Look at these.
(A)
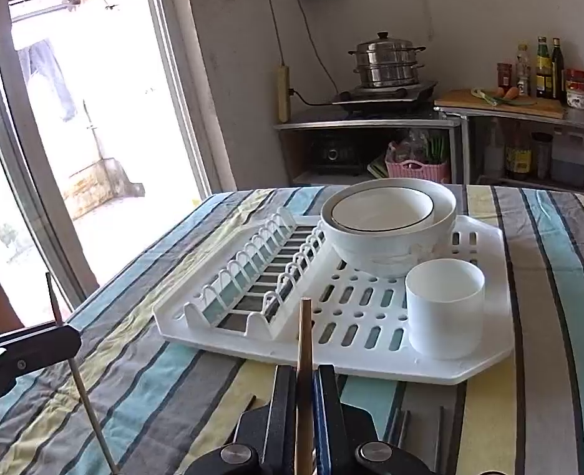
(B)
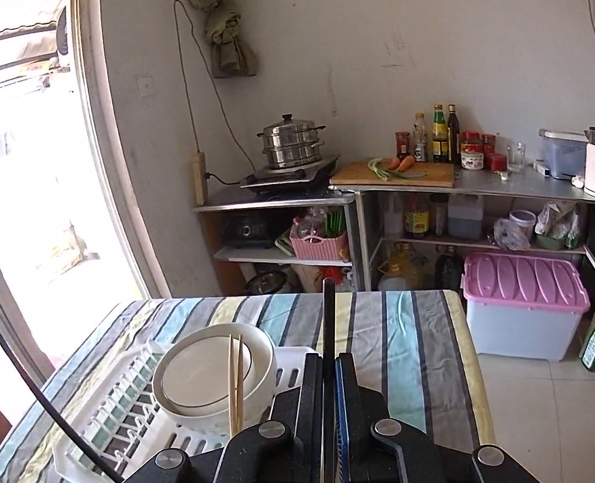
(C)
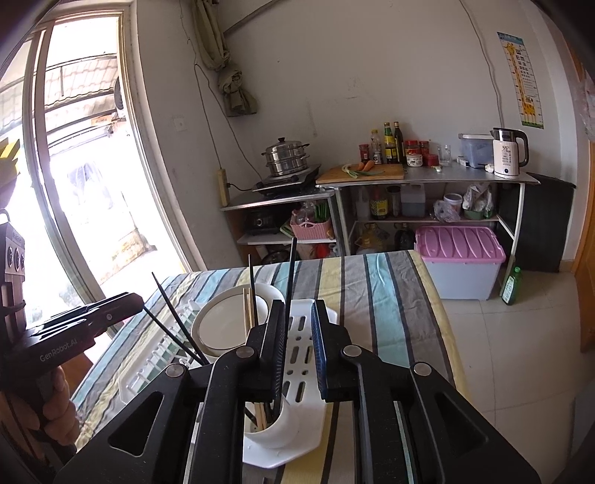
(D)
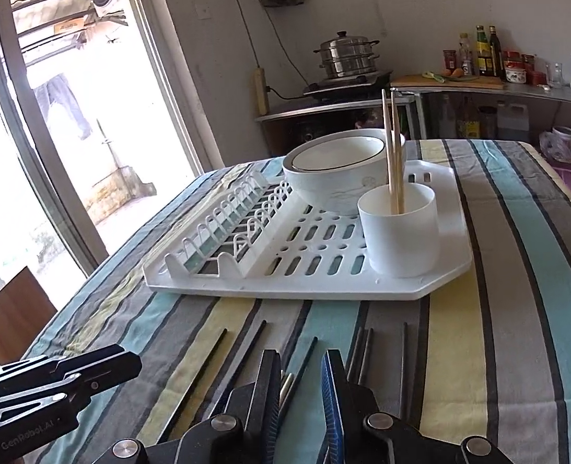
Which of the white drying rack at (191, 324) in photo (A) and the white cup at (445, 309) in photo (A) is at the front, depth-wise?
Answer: The white cup
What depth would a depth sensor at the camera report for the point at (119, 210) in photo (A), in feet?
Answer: Around 11.1 feet
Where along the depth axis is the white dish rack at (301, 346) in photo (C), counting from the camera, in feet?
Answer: Around 1.1 feet
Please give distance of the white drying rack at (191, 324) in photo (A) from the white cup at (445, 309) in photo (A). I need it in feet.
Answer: Around 0.9 feet
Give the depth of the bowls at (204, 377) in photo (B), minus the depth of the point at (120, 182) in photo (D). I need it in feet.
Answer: -10.7 feet
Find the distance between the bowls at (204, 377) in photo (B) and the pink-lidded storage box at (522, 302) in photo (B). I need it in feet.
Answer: Around 3.6 feet
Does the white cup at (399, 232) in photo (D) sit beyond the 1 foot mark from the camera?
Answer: No
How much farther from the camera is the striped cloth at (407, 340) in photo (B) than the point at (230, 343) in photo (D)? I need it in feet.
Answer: 0.6 feet
